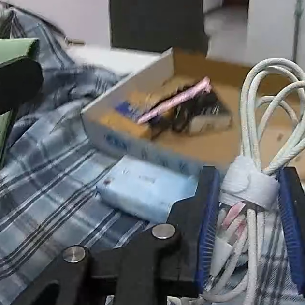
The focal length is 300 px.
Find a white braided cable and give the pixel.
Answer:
[275,114]

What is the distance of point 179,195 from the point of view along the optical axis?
0.729 feet

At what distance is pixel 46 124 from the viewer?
0.333 metres

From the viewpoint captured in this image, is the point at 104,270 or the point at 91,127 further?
the point at 91,127

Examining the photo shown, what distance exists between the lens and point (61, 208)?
0.852 ft

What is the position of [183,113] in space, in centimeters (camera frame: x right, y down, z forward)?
(3.3, -4.1, 31.2)

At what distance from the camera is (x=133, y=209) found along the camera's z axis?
0.766 ft

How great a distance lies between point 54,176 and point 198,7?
992mm

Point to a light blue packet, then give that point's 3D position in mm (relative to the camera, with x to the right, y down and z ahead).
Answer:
[144, 192], at (-7, 30, 230)

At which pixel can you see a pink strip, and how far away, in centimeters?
[177, 100], 30.9 centimeters

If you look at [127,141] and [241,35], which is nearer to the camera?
[127,141]

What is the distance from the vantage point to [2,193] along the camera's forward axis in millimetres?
262

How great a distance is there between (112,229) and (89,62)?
37.1cm

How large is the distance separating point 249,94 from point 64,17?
82.63 inches

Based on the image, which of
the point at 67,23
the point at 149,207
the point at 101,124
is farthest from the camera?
the point at 67,23

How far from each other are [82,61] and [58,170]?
8.05 inches

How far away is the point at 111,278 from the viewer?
77mm

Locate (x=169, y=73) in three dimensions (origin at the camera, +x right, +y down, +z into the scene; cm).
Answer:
(2.3, -11.1, 41.5)

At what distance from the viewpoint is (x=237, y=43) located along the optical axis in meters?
2.754

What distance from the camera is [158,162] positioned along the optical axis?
267 millimetres
